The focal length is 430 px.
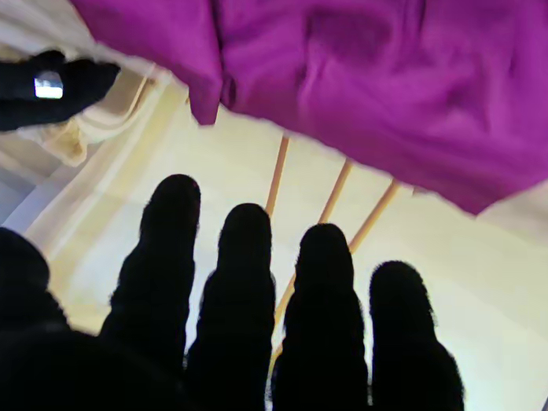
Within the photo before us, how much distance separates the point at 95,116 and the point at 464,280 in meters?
0.589

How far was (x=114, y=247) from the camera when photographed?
2.081 ft

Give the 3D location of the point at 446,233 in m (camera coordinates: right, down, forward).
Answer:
(0.205, 0.033, 0.562)

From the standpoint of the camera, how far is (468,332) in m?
0.540

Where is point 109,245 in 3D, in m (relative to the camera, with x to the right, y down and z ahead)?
(-0.255, 0.062, 0.634)

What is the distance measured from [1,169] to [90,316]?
0.942 ft

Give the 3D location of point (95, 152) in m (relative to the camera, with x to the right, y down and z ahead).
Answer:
(-0.301, -0.091, 0.687)

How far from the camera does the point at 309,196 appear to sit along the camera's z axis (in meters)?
0.616

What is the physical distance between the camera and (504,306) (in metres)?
0.534

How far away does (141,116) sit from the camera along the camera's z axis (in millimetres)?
695

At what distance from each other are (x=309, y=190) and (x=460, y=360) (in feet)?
0.891

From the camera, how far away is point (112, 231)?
0.643 m

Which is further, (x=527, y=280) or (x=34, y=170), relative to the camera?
(x=34, y=170)

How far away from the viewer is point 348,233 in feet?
1.940

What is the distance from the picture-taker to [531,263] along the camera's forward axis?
53.2 centimetres

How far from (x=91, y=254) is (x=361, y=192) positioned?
1.328ft

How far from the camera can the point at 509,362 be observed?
0.525 meters

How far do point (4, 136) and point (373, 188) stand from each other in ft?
2.010

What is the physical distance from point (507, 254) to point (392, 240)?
0.400ft
